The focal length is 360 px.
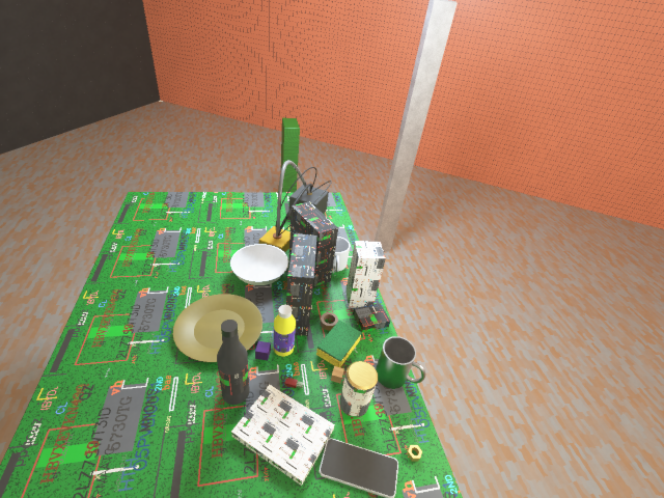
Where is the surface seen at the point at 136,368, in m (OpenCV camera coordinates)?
(-0.450, 0.276, 0.836)

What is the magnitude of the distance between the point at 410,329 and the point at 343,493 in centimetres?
150.0

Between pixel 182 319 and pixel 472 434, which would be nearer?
pixel 182 319

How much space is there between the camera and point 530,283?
257.2 centimetres

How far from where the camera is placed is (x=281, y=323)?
2.753 ft

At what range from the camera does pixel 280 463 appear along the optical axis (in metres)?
0.694

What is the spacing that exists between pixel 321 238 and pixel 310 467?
53.5cm

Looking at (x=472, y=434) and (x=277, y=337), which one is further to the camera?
(x=472, y=434)

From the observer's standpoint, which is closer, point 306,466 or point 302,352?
point 306,466

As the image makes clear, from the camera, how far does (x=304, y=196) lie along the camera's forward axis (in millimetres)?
1349

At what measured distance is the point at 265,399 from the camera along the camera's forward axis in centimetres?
78.9

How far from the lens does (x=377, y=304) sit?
1.042 metres

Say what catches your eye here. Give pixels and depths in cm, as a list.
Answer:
- box (301, 280): 83.6 cm
- plate (206, 321): 95.8 cm
- bottle (284, 331): 84.5 cm
- sponge (338, 343): 91.0 cm

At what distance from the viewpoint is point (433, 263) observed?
2.635 meters

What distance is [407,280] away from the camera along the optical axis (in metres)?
2.453

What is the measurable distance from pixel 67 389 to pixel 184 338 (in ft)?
0.811

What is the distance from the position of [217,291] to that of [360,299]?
41.5 cm

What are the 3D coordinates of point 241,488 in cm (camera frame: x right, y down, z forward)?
(-16.9, 44.4, 67.4)
